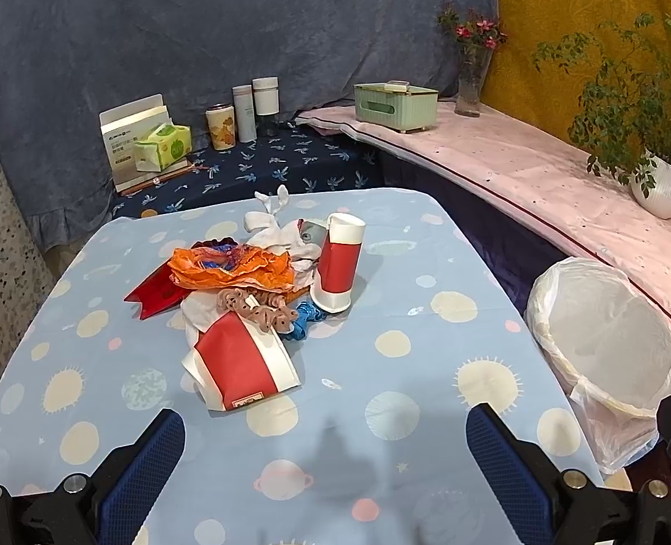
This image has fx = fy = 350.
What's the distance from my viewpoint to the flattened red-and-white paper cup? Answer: 10.9 in
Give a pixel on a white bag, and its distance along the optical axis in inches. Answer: (608,336), 16.0 in
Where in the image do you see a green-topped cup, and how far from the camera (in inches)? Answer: not in the image
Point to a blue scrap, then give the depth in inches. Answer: (302,322), 13.2 in
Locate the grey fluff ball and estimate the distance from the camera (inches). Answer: can't see any grey fluff ball
